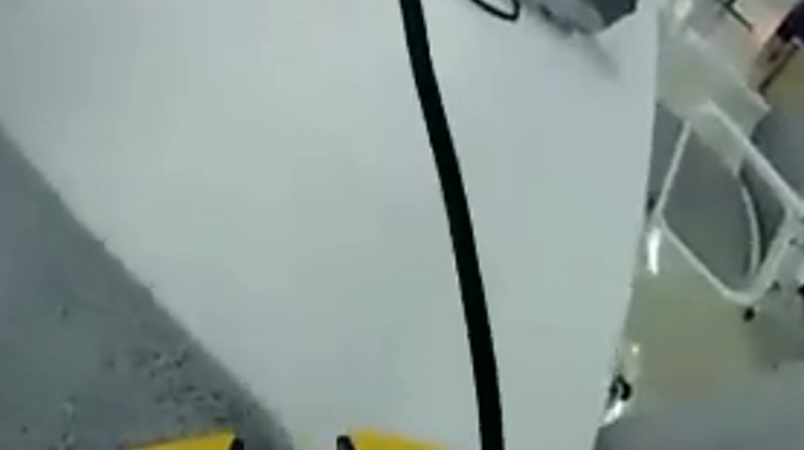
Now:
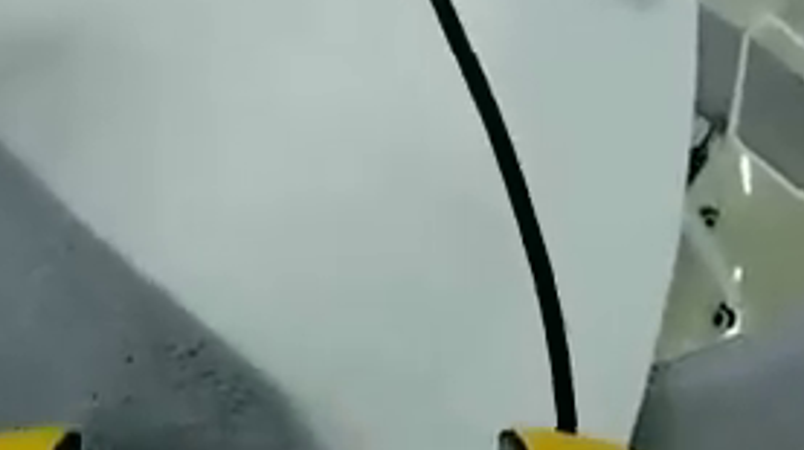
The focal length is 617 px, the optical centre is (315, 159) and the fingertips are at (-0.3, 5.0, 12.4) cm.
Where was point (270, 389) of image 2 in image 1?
[253, 410]
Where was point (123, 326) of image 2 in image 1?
[102, 325]
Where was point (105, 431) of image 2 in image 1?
[83, 438]
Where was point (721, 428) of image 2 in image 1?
out of view
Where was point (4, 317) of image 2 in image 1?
out of view
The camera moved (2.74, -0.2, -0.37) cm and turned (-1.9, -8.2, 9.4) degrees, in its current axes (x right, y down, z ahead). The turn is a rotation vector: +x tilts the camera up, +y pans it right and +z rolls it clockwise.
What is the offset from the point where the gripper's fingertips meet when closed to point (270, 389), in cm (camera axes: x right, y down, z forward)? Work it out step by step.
Match in image 1: (253, 410)
Lens distortion: large, but it mostly cancels out here
Corrected for the turn = (253, 410) rotated by (1.9, 8.2, -9.4) degrees = (381, 386)
Parallax in x = 381 − 270 = 111 px
Pixels from centre = 381 − 315 = 66 px
Depth = (focal length × move right − pixels from centre × move ahead) ÷ parallax = (617 × 2.74 − 66 × (-0.37)) ÷ 111 = (1690.58 − (-24.42)) ÷ 111 = 1715 ÷ 111 = 15.5 cm
Right of the camera ≈ -1.2 cm
Down from the camera ≈ 6.1 cm
From the fingertips = (right, down, depth) − fingertips = (-1.2, 6.1, 15.5) − (-0.3, 5.0, 12.4) = (-0.9, 1.1, 3.1) cm
Between the fingers? no
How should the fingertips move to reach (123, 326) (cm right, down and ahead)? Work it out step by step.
Match in image 1: (102, 325)
Lens distortion: large, but it mostly cancels out here
Corrected for the turn = (102, 325) rotated by (1.9, 8.2, -9.4) degrees = (224, 322)
Parallax in x = 224 − 123 = 101 px
Pixels from centre = 224 − 315 = -91 px
Depth = (focal length × move right − pixels from centre × move ahead) ÷ parallax = (617 × 2.74 − (-91) × (-0.37)) ÷ 101 = (1690.58 − 33.67) ÷ 101 = 1656.91 ÷ 101 = 16.4 cm
Right of the camera ≈ -5.4 cm
Down from the camera ≈ 4.7 cm
From the fingertips = (right, down, depth) − fingertips = (-5.4, 4.7, 16.4) − (-0.3, 5.0, 12.4) = (-5.1, -0.3, 4.0) cm
Between the fingers? no
